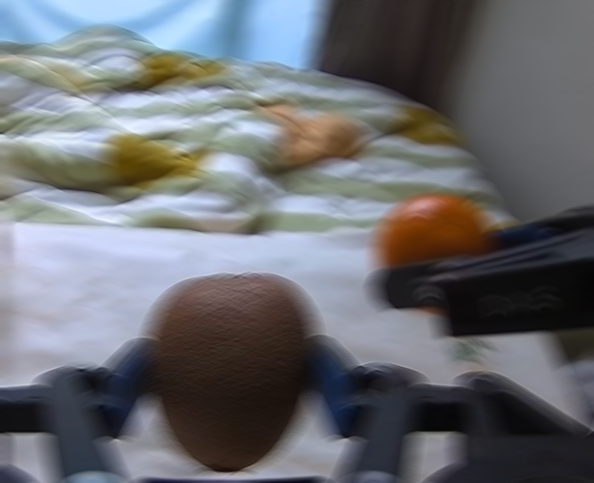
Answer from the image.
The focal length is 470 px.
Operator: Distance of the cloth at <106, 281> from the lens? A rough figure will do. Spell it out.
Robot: thirty-two centimetres
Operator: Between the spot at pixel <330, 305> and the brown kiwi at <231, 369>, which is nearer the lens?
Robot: the brown kiwi at <231, 369>
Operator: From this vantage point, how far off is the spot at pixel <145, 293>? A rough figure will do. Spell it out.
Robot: thirty-three centimetres
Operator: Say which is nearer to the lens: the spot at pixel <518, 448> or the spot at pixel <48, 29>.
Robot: the spot at pixel <518, 448>
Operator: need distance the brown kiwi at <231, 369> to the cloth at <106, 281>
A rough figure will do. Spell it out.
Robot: twenty-four centimetres
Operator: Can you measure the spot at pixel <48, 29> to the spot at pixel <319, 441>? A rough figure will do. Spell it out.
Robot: one hundred fifty centimetres
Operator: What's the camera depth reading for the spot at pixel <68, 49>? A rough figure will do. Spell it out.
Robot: one hundred three centimetres
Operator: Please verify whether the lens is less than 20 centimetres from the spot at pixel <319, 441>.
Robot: nope
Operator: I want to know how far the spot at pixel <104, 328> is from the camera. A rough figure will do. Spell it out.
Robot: twenty-nine centimetres
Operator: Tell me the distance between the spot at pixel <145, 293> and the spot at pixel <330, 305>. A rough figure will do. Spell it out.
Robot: fourteen centimetres
